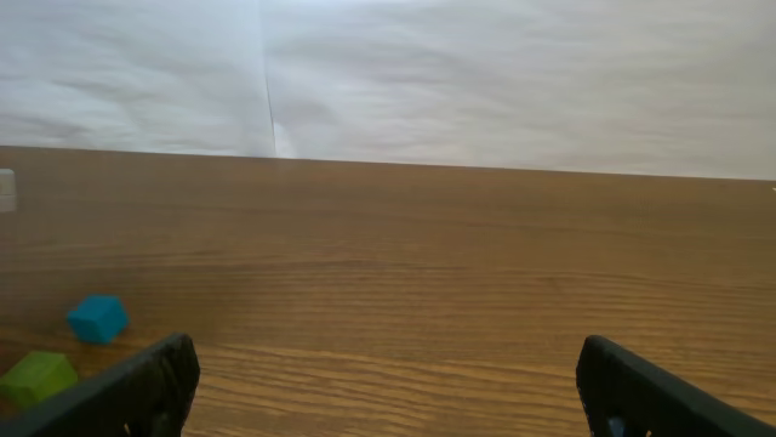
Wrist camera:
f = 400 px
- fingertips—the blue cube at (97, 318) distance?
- 310 millimeters
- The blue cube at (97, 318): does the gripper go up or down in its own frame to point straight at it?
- down
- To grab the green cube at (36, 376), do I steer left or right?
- left
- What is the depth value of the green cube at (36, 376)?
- 258 millimeters
